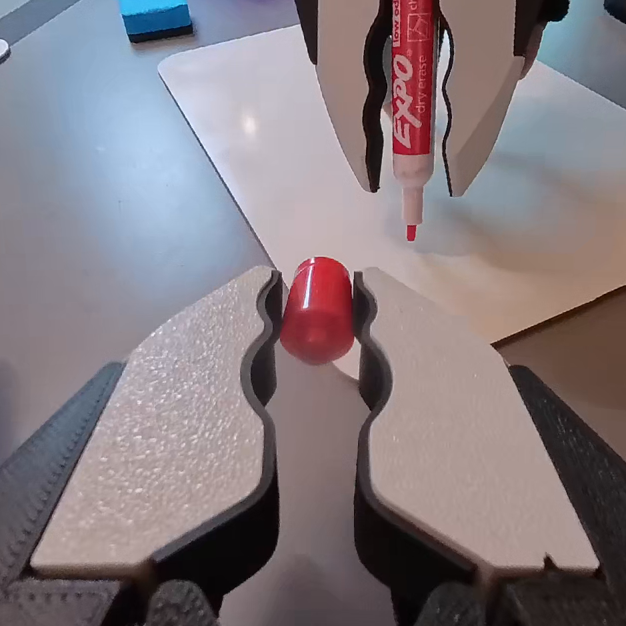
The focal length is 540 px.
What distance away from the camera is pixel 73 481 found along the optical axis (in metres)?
0.073

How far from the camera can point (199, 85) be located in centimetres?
36.2

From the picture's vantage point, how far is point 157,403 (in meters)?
0.086

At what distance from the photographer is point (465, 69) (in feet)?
0.631

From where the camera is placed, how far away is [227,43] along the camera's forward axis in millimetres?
402

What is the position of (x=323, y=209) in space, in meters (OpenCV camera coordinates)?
(0.005, -0.051, 0.265)

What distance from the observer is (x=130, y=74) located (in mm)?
381

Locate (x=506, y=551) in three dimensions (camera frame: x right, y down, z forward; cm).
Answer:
(2.4, 2.9, 6.5)

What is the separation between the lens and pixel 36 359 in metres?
0.215

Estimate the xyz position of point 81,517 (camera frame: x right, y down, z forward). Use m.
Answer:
(-0.029, 0.026, 0.069)

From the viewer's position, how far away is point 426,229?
250 millimetres

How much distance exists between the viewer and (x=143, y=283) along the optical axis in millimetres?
240
